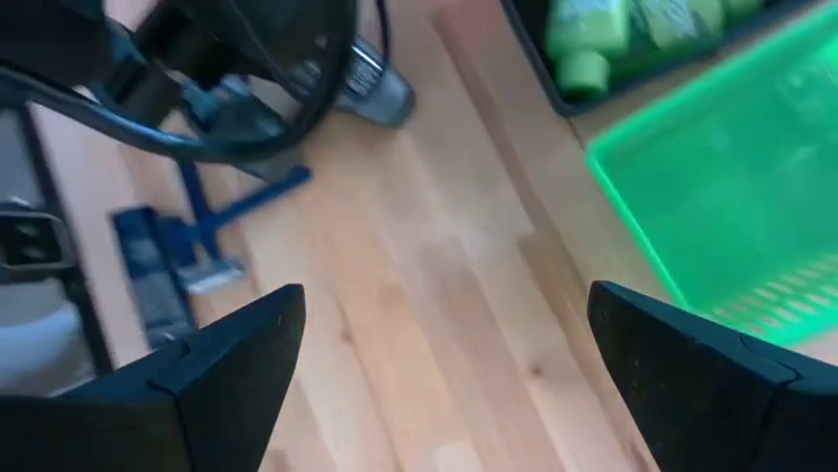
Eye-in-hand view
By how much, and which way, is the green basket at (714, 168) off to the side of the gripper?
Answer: right 0.150 m
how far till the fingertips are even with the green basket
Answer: 0.131 m
